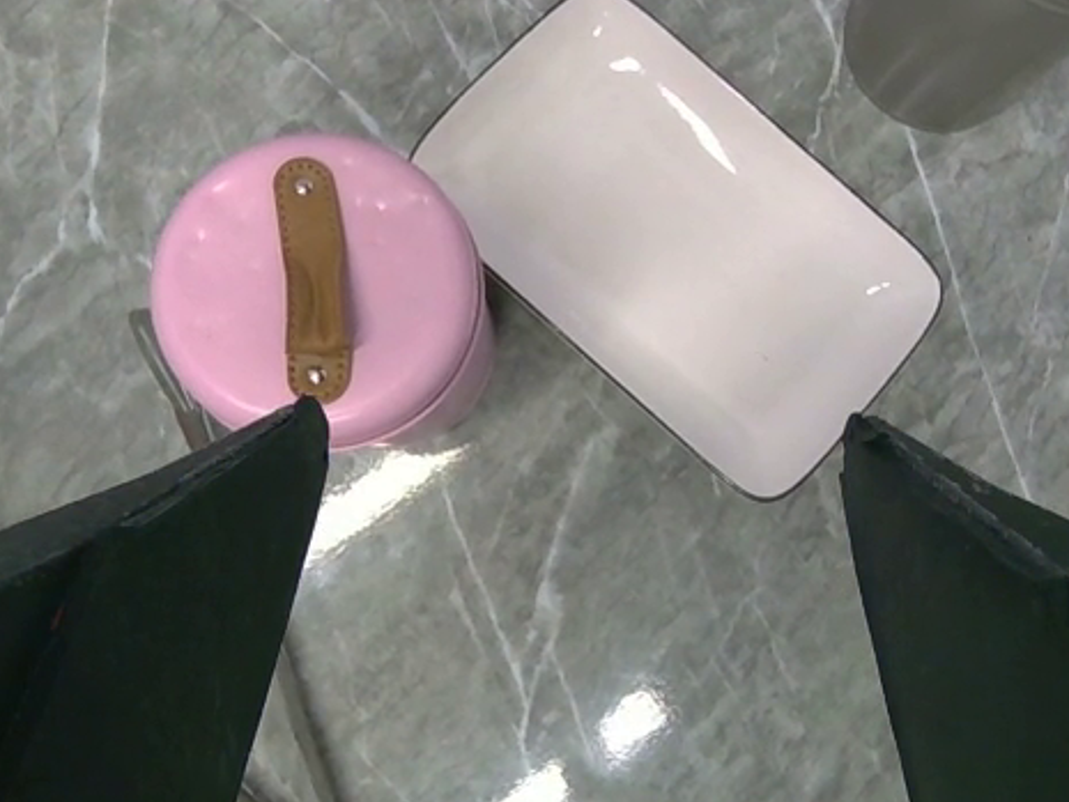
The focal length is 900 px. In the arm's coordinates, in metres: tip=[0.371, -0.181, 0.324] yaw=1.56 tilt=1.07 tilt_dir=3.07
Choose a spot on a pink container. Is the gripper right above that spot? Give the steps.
Pink container: pixel (322, 302)
Spot straight below the gripper: (547, 474)
Error right in the image ≈ -0.076 m
Error up in the image ≈ 0.048 m
Image right, in the arm's axes = (cos(yaw), sin(yaw)) = (cos(1.56), sin(1.56)) = (0.011, 1.000)
Image up, in the arm's axes = (-sin(yaw), cos(yaw)) = (-1.000, 0.011)
Move = error right × image right + error up × image up = -0.076 × (0.011, 1.000) + 0.048 × (-1.000, 0.011) = (-0.049, -0.075) m
Goal = tip + move = (0.371, -0.181) + (-0.049, -0.075) = (0.322, -0.256) m
Length of the move = √((-0.049)² + (-0.075)²) = 0.090 m
Lined up (within 0.02 m)? 0.090 ≥ 0.02, so no
